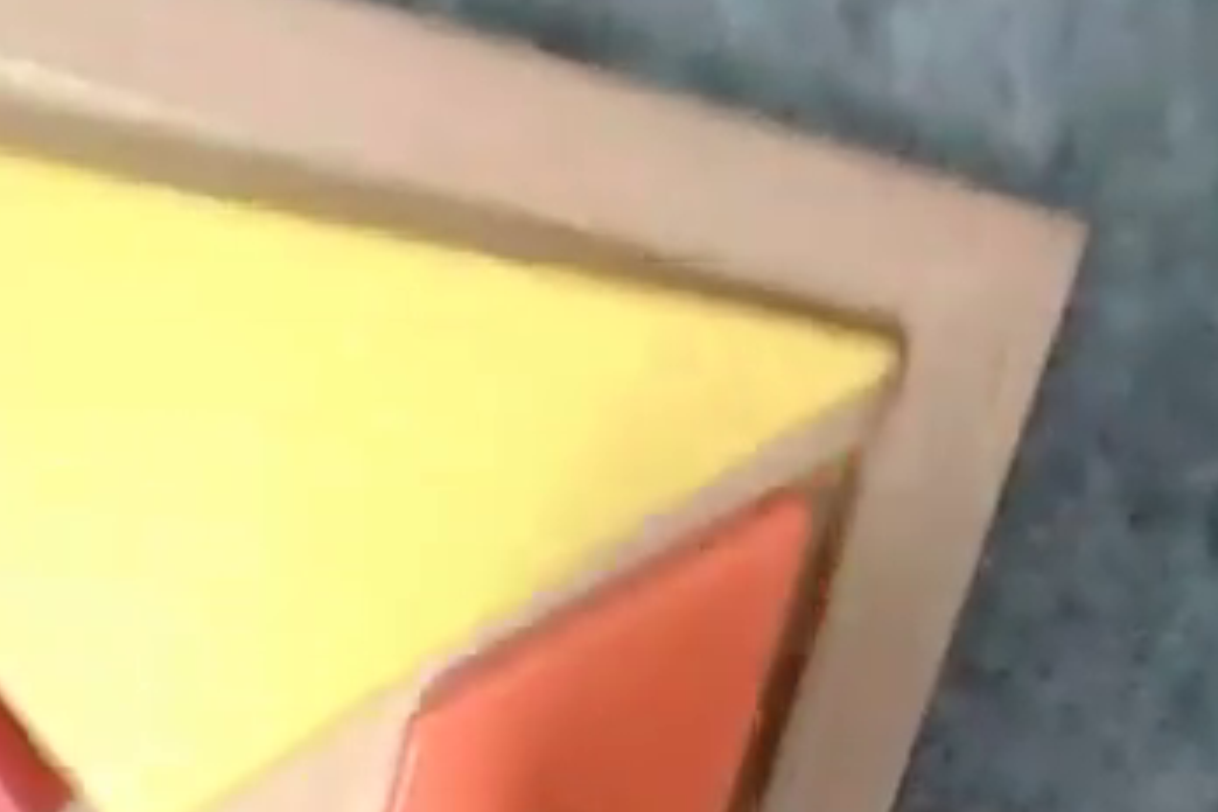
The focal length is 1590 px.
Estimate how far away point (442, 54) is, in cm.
10.7
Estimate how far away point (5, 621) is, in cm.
11.8
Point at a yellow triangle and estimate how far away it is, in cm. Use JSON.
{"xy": [211, 463], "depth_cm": 11.4}
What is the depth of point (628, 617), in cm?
11.6
